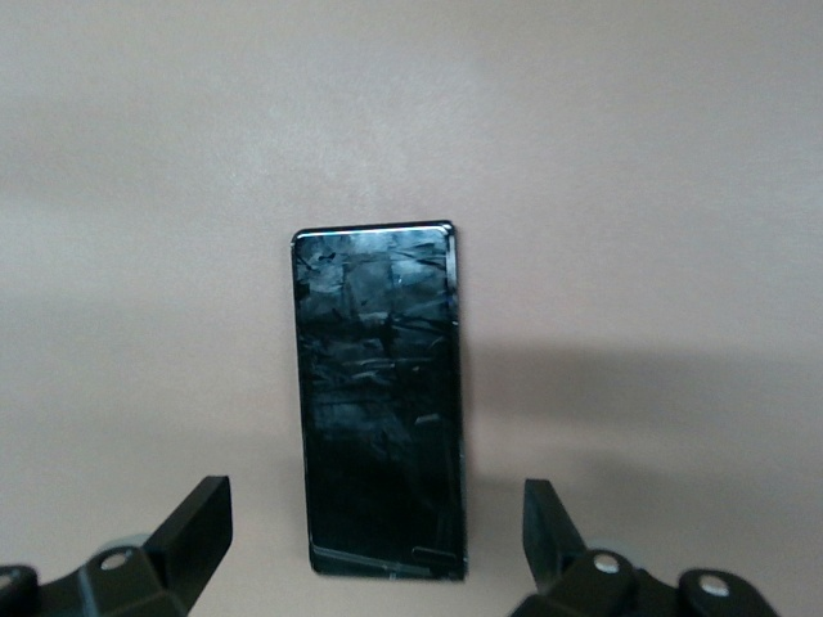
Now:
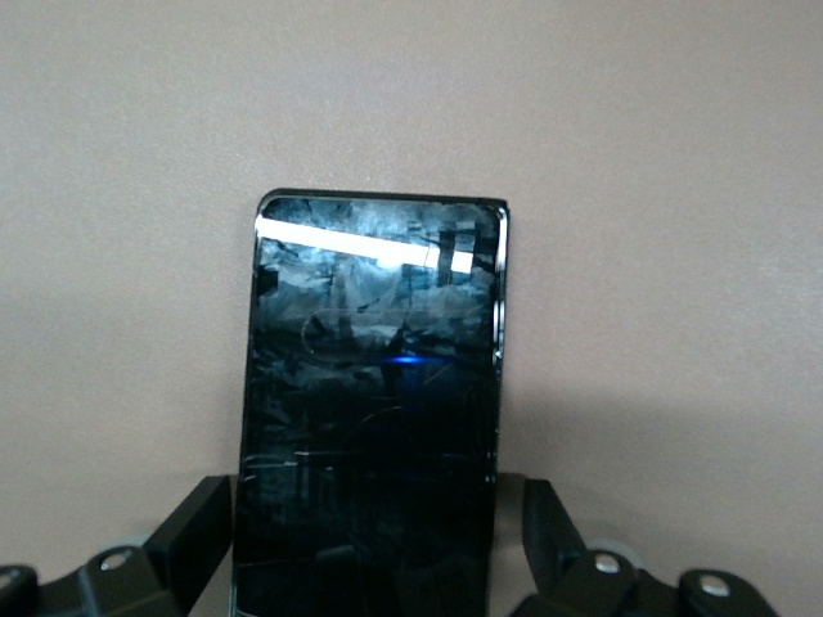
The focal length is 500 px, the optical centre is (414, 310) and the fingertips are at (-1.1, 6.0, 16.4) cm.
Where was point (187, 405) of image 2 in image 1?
[263, 373]
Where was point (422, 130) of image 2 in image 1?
[392, 172]
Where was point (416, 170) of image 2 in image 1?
[391, 199]
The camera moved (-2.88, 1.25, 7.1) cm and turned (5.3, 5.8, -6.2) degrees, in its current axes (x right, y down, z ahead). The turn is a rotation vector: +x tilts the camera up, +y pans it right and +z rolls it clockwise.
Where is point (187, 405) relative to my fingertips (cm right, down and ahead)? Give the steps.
Match in image 1: (263, 373)
Lens distortion: small
With the camera's turn undone = (263, 373) rotated by (-5.3, -5.8, 6.2) degrees = (194, 403)
Shift in x = 194 − 187 = 7 px, too small to triangulate
Depth by eye ≈ 15.0 cm
Right of the camera = (x − centre x) × depth / focal length = (187 − 414) × 15.0 / 500 = -6.8 cm
Down from the camera = (y − centre y) × depth / focal length = (405 − 310) × 15.0 / 500 = 2.9 cm
From the fingertips = (right, down, depth) − fingertips = (-6.8, 2.9, 15.0) − (-1.1, 6.0, 16.4) = (-5.7, -3.1, -1.4) cm
Between the fingers? no
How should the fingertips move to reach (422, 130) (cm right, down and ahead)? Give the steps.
Match in image 1: (392, 172)
Lens distortion: small
With the camera's turn undone = (392, 172) rotated by (-5.3, -5.8, 6.2) degrees = (354, 215)
Shift in y = 215 − 130 = 85 px
Pixels from centre = 215 − 310 = -95 px
Depth = (focal length × move down − pixels from centre × move ahead) / shift = (500 × 1.25 − (-95) × 7.1) / 85 = (625 − (-674.5)) / 85 = 1299.5 / 85 = 15.3 cm
Right of the camera = (x − centre x) × depth / focal length = (422 − 414) × 15.3 / 500 = 0.2 cm
Down from the camera = (y − centre y) × depth / focal length = (130 − 310) × 15.3 / 500 = -5.5 cm
From the fingertips = (right, down, depth) − fingertips = (0.2, -5.5, 15.3) − (-1.1, 6.0, 16.4) = (1.3, -11.5, -1.1) cm
Between the fingers? no
